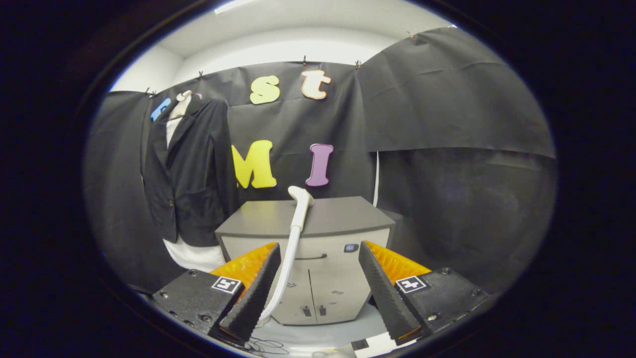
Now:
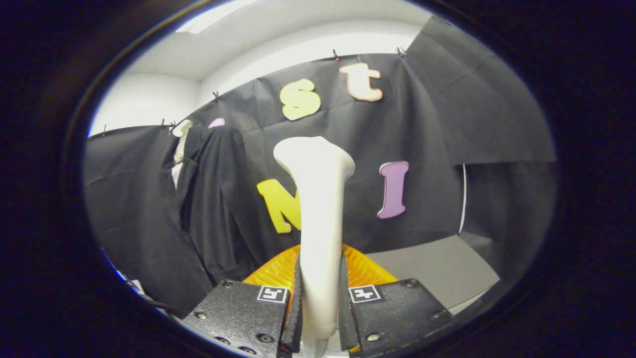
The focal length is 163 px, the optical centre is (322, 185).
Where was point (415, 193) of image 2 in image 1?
[337, 170]
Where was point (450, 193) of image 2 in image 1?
[365, 172]
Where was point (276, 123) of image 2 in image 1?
[242, 104]
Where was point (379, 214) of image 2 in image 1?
[307, 181]
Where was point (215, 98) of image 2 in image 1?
[199, 77]
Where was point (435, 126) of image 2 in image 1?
[361, 122]
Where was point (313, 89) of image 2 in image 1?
[277, 84]
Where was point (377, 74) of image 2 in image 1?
[328, 80]
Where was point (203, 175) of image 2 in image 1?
[199, 126]
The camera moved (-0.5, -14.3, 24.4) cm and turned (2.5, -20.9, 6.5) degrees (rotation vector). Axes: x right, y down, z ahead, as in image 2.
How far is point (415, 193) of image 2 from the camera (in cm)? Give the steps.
Match in image 1: (337, 170)
Lens distortion: too large to triangulate
Depth ≈ 67.0 cm
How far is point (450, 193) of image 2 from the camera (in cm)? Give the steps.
Match in image 1: (365, 172)
Lens distortion: too large to triangulate
Depth ≈ 59.1 cm
